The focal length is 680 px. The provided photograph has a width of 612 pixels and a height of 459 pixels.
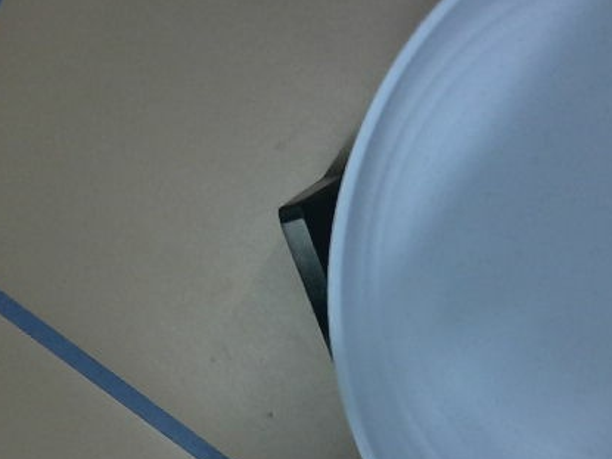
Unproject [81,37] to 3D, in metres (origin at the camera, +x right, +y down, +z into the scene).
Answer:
(-0.087, -0.075, 0.271)

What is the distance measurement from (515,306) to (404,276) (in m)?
0.044

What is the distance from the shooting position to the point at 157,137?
27.3 cm

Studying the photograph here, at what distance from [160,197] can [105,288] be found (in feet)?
0.156

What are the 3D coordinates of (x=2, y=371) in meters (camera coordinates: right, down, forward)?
(-0.137, 0.064, 0.308)

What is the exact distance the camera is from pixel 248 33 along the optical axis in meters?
0.259

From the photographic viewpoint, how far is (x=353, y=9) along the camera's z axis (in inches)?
9.85

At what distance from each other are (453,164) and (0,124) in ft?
0.607

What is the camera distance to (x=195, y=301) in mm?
284

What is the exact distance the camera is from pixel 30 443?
312 mm

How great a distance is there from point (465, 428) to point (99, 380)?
0.530ft

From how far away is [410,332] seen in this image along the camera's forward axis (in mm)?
220

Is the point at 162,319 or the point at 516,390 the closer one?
the point at 516,390

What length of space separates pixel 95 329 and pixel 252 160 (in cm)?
10.3

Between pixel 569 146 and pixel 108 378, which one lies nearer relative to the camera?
pixel 569 146

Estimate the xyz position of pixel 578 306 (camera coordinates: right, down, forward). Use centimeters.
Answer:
(9.5, 2.7, 23.5)

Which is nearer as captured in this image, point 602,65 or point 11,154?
point 602,65

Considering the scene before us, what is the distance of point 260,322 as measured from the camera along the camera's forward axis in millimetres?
280

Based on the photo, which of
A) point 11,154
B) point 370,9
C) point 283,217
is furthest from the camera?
point 11,154

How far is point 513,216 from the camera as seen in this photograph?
231 mm

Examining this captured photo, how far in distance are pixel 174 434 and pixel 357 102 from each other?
0.162m

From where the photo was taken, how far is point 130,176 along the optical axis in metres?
0.278

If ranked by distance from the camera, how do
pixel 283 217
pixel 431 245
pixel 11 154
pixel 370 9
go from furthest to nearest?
pixel 11 154 → pixel 370 9 → pixel 431 245 → pixel 283 217
